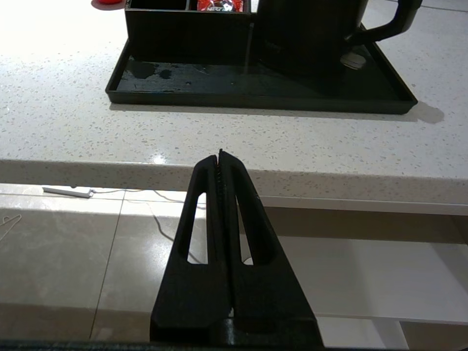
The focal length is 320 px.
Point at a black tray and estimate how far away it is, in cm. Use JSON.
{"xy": [260, 95], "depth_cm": 34.5}
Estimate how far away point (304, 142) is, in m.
0.32
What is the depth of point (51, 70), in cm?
39.9
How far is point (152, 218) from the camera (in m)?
1.17
